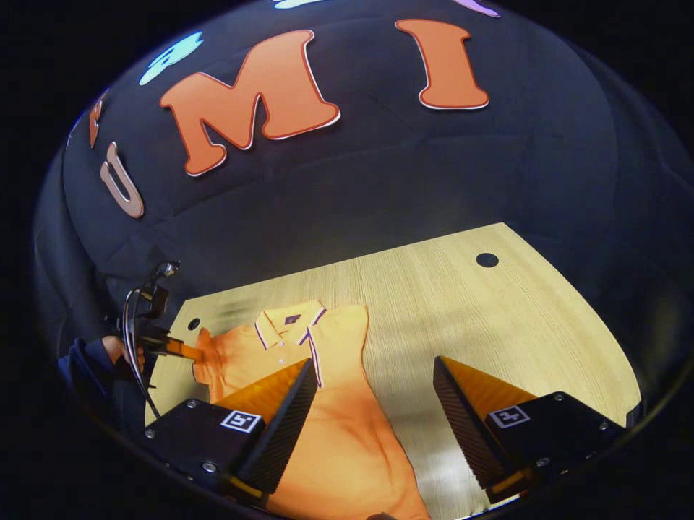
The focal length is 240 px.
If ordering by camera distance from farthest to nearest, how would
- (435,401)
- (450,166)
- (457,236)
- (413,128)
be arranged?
(457,236), (450,166), (413,128), (435,401)

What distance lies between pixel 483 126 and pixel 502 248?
0.32 metres

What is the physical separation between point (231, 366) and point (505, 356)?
498 mm

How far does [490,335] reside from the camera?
0.999ft

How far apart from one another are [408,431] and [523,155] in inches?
26.02

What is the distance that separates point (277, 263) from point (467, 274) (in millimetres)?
464

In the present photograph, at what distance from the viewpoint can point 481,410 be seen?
0.07m

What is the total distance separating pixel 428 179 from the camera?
447 millimetres

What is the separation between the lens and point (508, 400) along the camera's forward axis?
0.07 meters

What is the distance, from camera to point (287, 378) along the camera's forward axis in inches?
4.62

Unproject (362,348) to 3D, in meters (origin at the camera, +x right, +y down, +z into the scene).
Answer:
(0.024, 0.167, 0.361)

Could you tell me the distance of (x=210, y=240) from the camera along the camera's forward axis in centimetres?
53.3

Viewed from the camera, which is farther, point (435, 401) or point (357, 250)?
point (357, 250)

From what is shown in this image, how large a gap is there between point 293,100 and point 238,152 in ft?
0.51

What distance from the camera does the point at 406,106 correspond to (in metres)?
0.33

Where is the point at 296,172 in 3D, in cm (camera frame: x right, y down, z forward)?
(-10.2, -19.5, 42.7)

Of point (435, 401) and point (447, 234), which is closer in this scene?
point (435, 401)

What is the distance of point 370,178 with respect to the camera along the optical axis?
17.53 inches

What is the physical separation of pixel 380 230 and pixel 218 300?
0.53 m

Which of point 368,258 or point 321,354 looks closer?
point 321,354

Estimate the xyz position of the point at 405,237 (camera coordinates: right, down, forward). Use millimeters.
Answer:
(147, -65, 568)

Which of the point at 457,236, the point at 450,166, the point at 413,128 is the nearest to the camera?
the point at 413,128

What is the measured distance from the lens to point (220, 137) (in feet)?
1.13
